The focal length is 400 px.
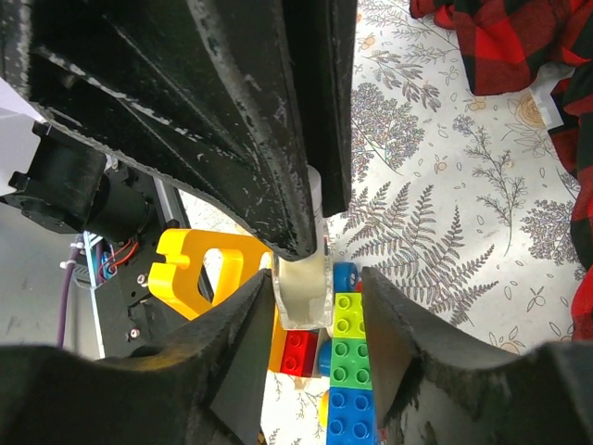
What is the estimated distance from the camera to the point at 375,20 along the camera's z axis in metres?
0.432

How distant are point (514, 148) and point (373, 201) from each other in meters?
0.122

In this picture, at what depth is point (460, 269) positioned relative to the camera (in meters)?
0.301

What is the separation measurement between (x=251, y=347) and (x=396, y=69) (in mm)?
366

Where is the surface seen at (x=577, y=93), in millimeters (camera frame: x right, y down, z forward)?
(203, -94, 277)

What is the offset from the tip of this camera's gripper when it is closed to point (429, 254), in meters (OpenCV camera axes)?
(0.099, 0.006, 0.167)

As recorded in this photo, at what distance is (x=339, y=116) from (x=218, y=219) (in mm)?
335

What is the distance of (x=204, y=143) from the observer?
9.6cm

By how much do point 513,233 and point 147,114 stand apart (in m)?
0.285

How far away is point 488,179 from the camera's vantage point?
0.316 meters

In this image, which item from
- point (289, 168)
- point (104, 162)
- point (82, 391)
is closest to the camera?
point (82, 391)

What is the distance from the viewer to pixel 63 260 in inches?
20.30

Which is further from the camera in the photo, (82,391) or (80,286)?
(80,286)

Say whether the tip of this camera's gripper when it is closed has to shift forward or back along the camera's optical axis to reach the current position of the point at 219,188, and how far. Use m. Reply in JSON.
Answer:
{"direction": "back", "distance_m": 0.039}

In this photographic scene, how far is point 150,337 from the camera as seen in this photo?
1.327 ft

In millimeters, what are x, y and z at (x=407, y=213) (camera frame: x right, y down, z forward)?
(94, -7, 336)

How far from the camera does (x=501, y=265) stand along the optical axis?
28.8cm

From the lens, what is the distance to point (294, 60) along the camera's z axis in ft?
0.323

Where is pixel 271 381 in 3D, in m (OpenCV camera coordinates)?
(-0.021, 0.134, 0.337)

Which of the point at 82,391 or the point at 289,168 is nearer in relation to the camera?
the point at 82,391

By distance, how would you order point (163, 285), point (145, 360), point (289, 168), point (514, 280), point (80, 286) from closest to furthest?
point (145, 360), point (289, 168), point (163, 285), point (514, 280), point (80, 286)

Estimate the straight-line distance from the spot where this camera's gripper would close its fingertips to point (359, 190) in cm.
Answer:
22.7

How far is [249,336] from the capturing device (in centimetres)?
9.7

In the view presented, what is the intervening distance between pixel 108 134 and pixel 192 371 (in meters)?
0.067

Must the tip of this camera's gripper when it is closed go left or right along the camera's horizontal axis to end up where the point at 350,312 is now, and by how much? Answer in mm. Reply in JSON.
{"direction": "right", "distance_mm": 30}

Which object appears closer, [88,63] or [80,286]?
[88,63]

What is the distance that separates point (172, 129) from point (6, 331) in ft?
1.819
